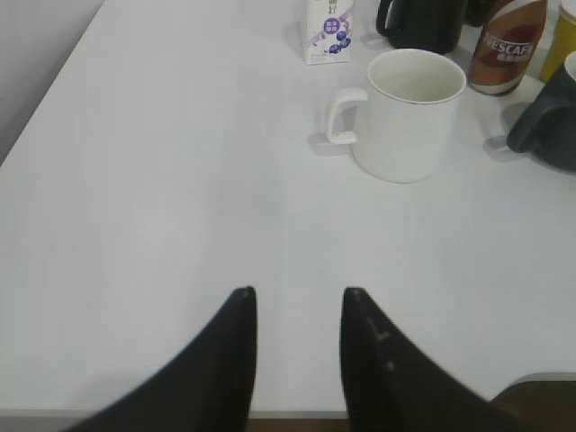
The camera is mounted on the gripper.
### Along the viewing direction, how far away is the point at (103, 266) in cm? Round it. Answer in a sentence.
The distance from the camera to the point at (103, 266) is 34 centimeters.

### Along the viewing direction, how far away is the point at (447, 112) in cm? Round it. Answer in a sentence.
The distance from the camera to the point at (447, 112) is 35 centimeters.

### Along the viewing direction, how far away is the point at (320, 67) in cm? Round it. Answer in a sentence.
The distance from the camera to the point at (320, 67) is 53 centimeters.

